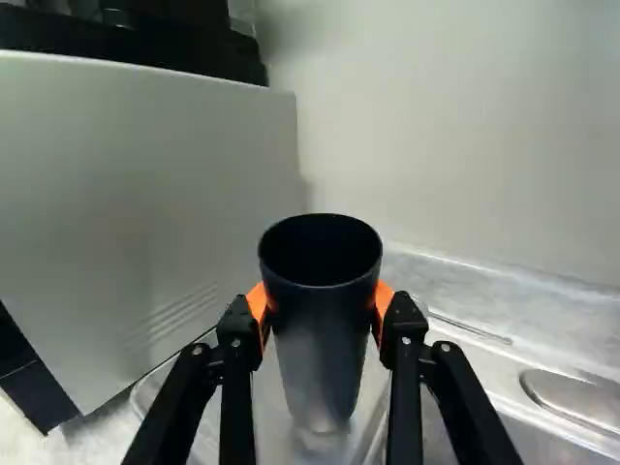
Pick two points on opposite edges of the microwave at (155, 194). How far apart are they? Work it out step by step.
Real size ≈ 30.2 cm
Endpoints: (155, 69), (155, 366)
Size in the image = 366 − 69 = 297 px
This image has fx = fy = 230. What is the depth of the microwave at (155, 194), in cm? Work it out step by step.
Depth = focal length × real size / size in the image = 230 × 30.2 / 297 = 23.4 cm
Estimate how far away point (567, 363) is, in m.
0.281
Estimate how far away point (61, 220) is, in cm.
17.0
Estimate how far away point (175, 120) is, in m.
0.221
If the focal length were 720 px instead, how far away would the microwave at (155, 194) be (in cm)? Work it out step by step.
Depth = focal length × real size / size in the image = 720 × 30.2 / 297 = 73.2 cm
